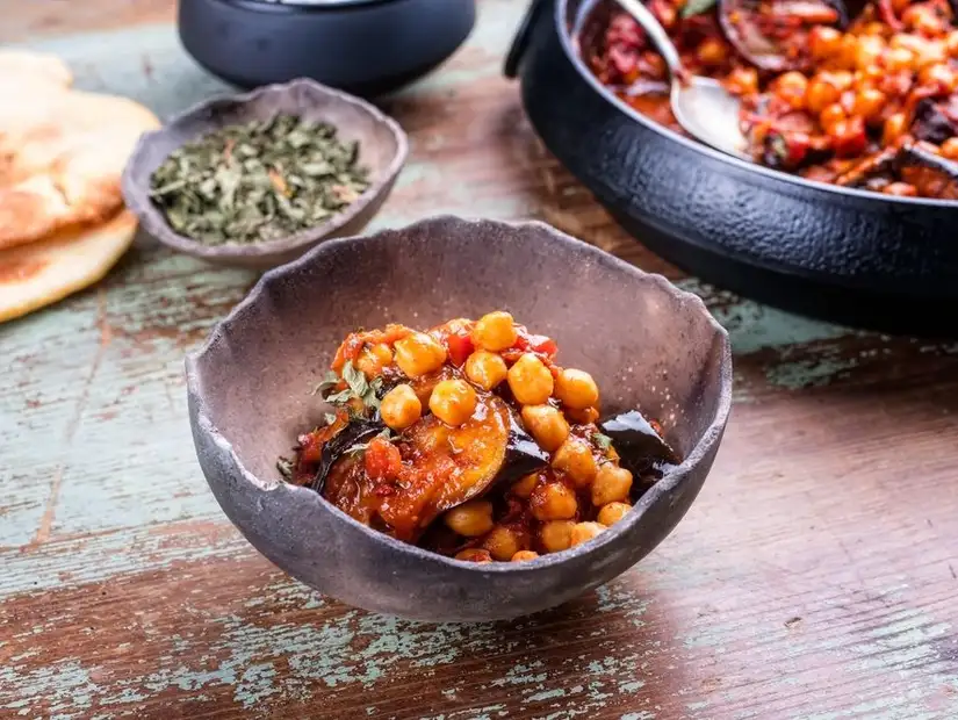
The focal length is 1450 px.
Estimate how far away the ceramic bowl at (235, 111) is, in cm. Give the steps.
Edges: (144, 228), (397, 122)
Physical span ≈ 10.2 cm
Apparent span = sqrt((397 - 144)^2 + (228 - 122)^2) = 274 px
Depth = focal length * physical span / apparent span = 1450 * 10.2 / 274 = 54.0 cm
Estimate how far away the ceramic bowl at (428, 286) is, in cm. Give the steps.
Edges: (188, 412), (730, 412)
Physical span ≈ 15.3 cm
Apparent span = 730 - 188 = 542 px
Depth = focal length * physical span / apparent span = 1450 * 15.3 / 542 = 40.9 cm
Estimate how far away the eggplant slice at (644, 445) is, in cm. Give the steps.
Edges: (624, 412), (664, 471)
Physical span ≈ 1.9 cm
Apparent span = sqrt((664 - 624)^2 + (471 - 412)^2) = 71 px
Depth = focal length * physical span / apparent span = 1450 * 1.9 / 71 = 38.8 cm
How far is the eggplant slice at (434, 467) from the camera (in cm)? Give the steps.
Edges: (335, 505), (508, 407)
Physical span ≈ 5.1 cm
Apparent span = sqrt((508 - 335)^2 + (505 - 407)^2) = 199 px
Depth = focal length * physical span / apparent span = 1450 * 5.1 / 199 = 37.2 cm
